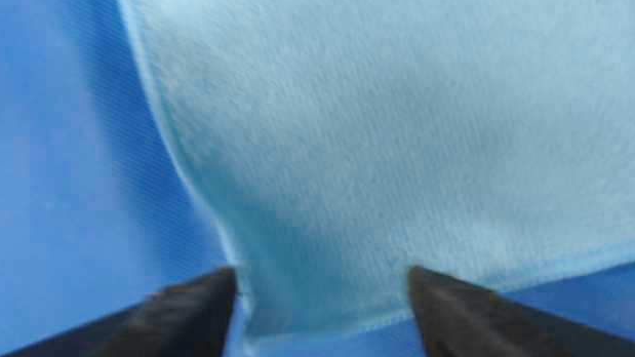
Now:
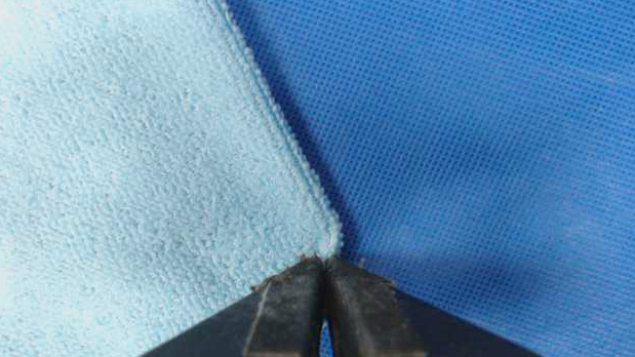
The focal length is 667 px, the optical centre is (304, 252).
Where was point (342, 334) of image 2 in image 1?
on the gripper
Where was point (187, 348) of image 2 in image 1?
on the gripper
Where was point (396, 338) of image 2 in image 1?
on the gripper
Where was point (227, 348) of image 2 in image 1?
on the gripper
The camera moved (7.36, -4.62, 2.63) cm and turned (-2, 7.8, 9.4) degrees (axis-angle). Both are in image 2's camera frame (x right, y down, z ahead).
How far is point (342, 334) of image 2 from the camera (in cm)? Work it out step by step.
In image 1: it moves with the camera, so can't triangulate
Depth by eye ≈ 12.5 cm
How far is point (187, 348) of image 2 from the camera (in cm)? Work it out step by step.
In image 1: it moves with the camera, so can't triangulate
Depth by eye ≈ 9.3 cm
